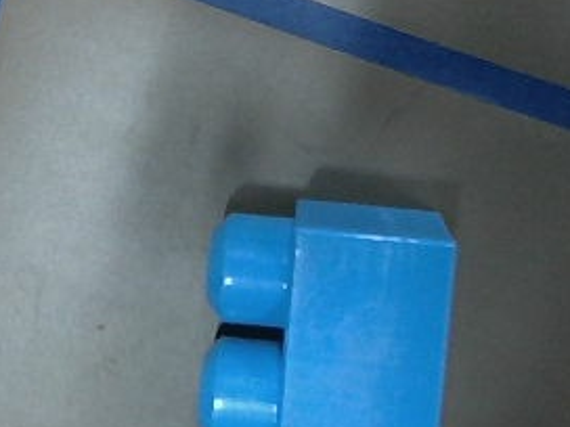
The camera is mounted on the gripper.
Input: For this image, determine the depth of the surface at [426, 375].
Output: Approximately 210 millimeters
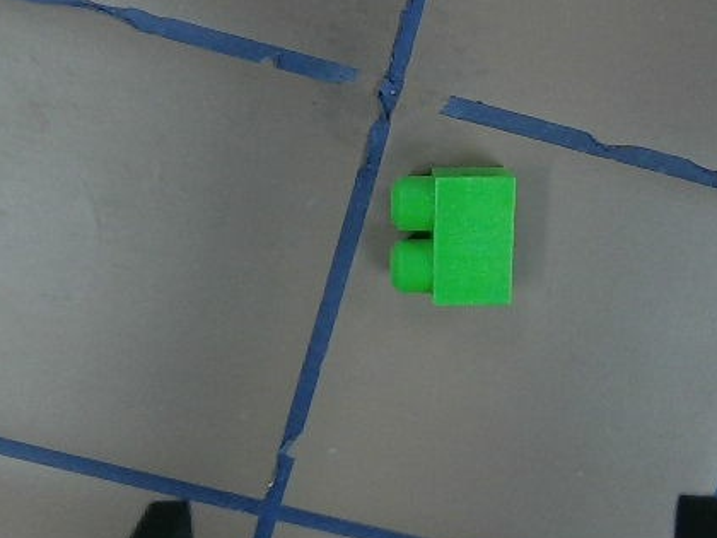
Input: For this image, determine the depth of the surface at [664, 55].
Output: Approximately 379 millimeters
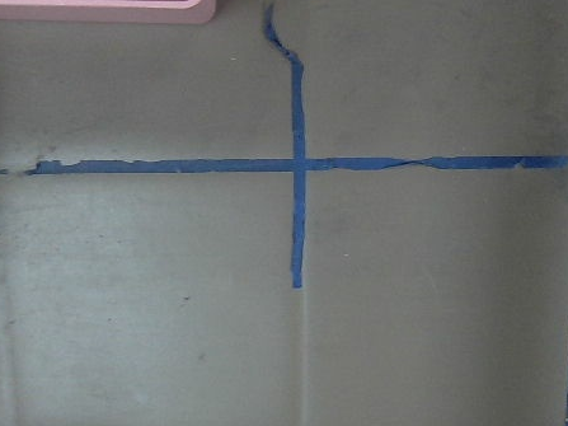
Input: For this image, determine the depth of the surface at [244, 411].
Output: Approximately 505 millimeters
